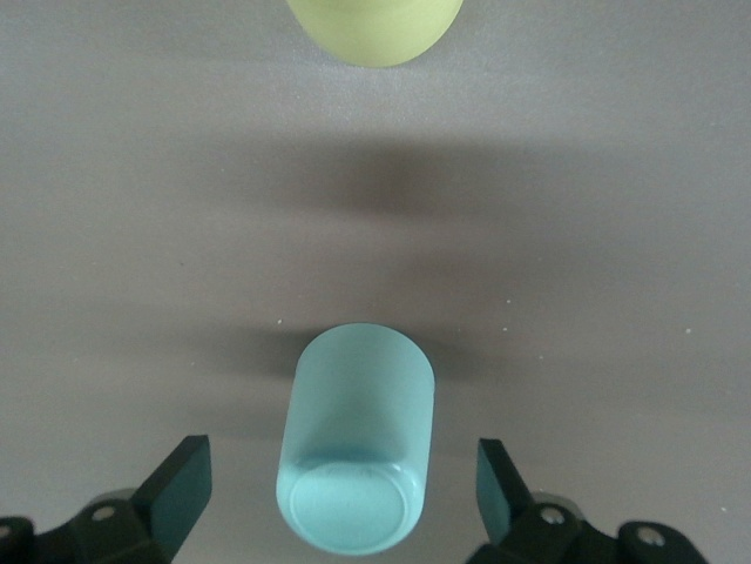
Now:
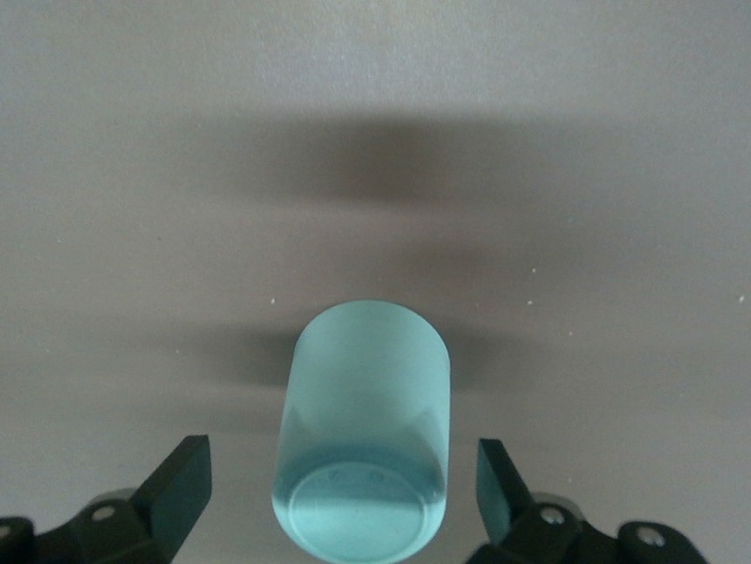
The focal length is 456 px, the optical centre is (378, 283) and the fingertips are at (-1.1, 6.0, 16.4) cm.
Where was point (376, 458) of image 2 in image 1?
[365, 460]
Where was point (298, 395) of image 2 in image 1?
[300, 404]
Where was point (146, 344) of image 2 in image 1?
[162, 348]
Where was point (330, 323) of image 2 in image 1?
[329, 343]
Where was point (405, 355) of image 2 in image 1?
[394, 373]
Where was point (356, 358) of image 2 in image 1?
[351, 375]
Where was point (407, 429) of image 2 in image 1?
[394, 436]
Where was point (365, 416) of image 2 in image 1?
[357, 424]
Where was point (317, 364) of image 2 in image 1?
[316, 380]
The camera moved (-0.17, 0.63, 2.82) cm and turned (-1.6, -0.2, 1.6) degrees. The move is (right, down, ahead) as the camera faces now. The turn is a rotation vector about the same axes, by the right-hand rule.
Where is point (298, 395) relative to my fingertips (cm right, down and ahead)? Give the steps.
Match in image 1: (300, 404)
Lens distortion: small
With the camera's turn undone = (300, 404) rotated by (1.6, 0.2, -1.6) degrees = (305, 392)
Shift in x = 305 - 298 = 7 px, too small to triangulate
Depth ≈ 17.0 cm
Right of the camera = (x - centre x) · depth / focal length = (298 - 378) · 17.0 / 456 = -3.0 cm
Down from the camera = (y - centre y) · depth / focal length = (395 - 283) · 17.0 / 456 = 4.2 cm
From the fingertips = (right, down, depth) - fingertips = (-3.0, 4.2, 17.0) - (-1.1, 6.0, 16.4) = (-1.9, -1.8, 0.6) cm
Between the fingers? maybe
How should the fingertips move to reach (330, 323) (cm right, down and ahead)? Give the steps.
Match in image 1: (329, 343)
Lens distortion: small
With the camera's turn undone = (329, 343) rotated by (1.6, 0.2, -1.6) degrees = (332, 331)
Shift in y = 331 - 323 = 8 px, too small to triangulate
Depth ≈ 20.0 cm
Right of the camera = (x - centre x) · depth / focal length = (330 - 378) · 20.0 / 456 = -2.1 cm
Down from the camera = (y - centre y) · depth / focal length = (323 - 283) · 20.0 / 456 = 1.8 cm
From the fingertips = (right, down, depth) - fingertips = (-2.1, 1.8, 20.0) - (-1.1, 6.0, 16.4) = (-1.0, -4.2, 3.6) cm
Between the fingers? no
